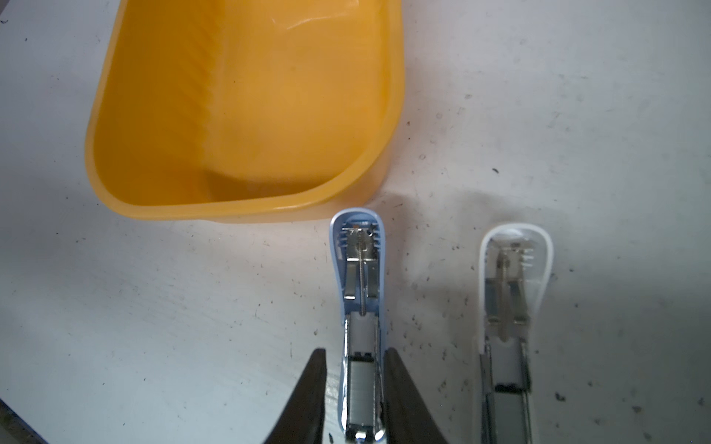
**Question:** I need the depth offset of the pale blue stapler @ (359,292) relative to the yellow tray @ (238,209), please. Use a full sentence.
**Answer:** Measured from the camera, the pale blue stapler @ (359,292) sits behind the yellow tray @ (238,209) by 0.030 metres.

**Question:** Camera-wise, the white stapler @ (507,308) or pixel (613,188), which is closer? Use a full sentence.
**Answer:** Weighing the white stapler @ (507,308) against pixel (613,188) for camera distance, the nearer is the white stapler @ (507,308).

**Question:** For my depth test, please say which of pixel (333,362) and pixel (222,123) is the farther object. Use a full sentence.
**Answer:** When pixel (333,362) and pixel (222,123) are compared by camera distance, the farther is pixel (222,123).

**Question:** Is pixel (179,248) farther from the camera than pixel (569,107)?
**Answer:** yep

